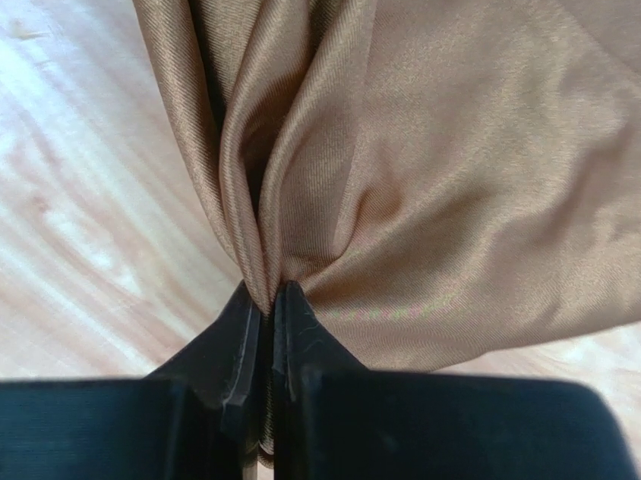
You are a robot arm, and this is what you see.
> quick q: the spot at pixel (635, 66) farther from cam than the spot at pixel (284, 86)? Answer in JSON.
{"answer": true}
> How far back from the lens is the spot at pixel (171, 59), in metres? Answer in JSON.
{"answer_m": 0.119}
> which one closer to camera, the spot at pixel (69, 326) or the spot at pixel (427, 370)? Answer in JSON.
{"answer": "spot at pixel (69, 326)"}
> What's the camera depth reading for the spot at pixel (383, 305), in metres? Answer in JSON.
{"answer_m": 0.164}
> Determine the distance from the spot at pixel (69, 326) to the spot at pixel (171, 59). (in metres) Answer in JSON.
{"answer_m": 0.090}
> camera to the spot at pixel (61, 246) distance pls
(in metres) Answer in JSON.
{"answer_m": 0.141}
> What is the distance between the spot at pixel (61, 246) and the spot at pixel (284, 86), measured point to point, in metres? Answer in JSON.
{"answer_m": 0.082}
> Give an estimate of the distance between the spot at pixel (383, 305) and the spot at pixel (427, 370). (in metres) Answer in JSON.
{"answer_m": 0.037}
